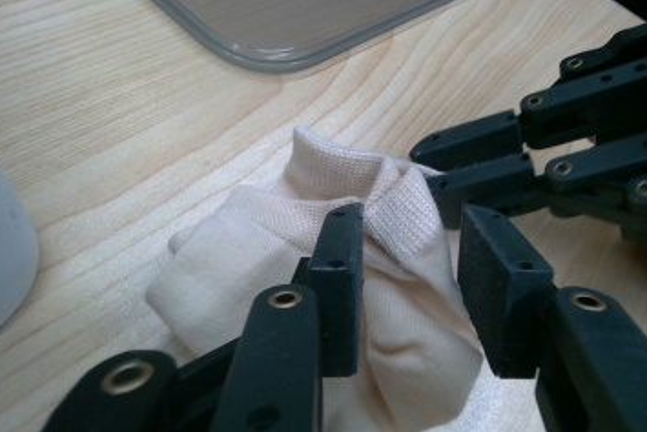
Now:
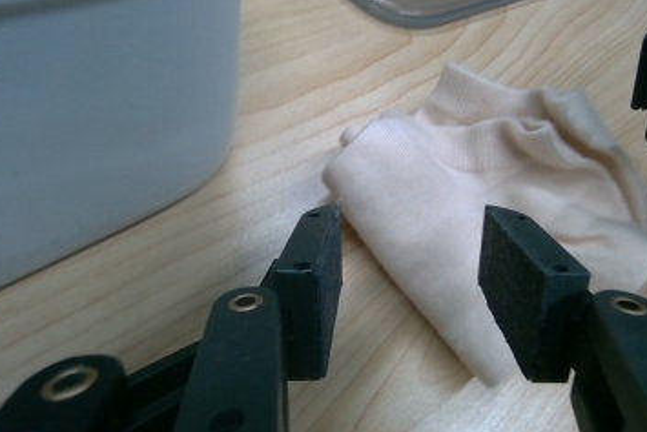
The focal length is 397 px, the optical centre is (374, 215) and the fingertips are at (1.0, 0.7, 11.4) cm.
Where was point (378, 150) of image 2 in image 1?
[211, 261]
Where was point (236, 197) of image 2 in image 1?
[63, 325]
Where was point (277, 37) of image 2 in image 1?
[116, 110]
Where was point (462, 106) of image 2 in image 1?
[316, 178]
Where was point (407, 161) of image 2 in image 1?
[242, 270]
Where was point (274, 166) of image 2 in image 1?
[108, 278]
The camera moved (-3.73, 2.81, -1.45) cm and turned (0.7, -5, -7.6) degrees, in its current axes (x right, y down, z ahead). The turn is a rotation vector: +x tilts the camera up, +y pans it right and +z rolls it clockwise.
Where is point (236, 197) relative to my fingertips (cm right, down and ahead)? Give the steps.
Same point in image 1: (63, 325)
Lens distortion: small
With the camera's turn undone = (63, 325) rotated by (-0.7, 5, 7.6) degrees = (104, 286)
Shift in x = 104 - 236 = -132 px
Pixels from centre = 104 - 374 = -270 px
Depth = (focal length × move right - pixels from centre × move ahead) / shift = (397 × (-3.73) - (-270) × (-1.45)) / (-132) = (-1480.81 - 391.5) / (-132) = -1872.31 / (-132) = 14.2 cm
Right of the camera = (x - centre x) × depth / focal length = (236 - 374) × 14.2 / 397 = -4.9 cm
Down from the camera = (y - centre y) × depth / focal length = (197 - 215) × 14.2 / 397 = -0.6 cm
Offset = (right, down, depth) - fingertips = (-4.9, -0.6, 14.2) - (1.0, 0.7, 11.4) = (-5.9, -1.3, 2.8) cm
Is that point where the fingertips would close? no
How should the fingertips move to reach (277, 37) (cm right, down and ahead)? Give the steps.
Same point in image 1: (116, 110)
Lens distortion: small
With the camera's turn undone = (116, 110) rotated by (-0.7, 5, 7.6) degrees = (178, 91)
Shift in x = 178 - 277 = -99 px
Pixels from centre = 178 - 374 = -196 px
Depth = (focal length × move right - pixels from centre × move ahead) / shift = (397 × (-3.73) - (-196) × (-1.45)) / (-99) = (-1480.81 - 284.2) / (-99) = -1765.01 / (-99) = 17.8 cm
Right of the camera = (x - centre x) × depth / focal length = (277 - 374) × 17.8 / 397 = -4.3 cm
Down from the camera = (y - centre y) × depth / focal length = (37 - 215) × 17.8 / 397 = -8.0 cm
Offset = (right, down, depth) - fingertips = (-4.3, -8.0, 17.8) - (1.0, 0.7, 11.4) = (-5.3, -8.7, 6.4) cm
Is that point where the fingertips would close? no
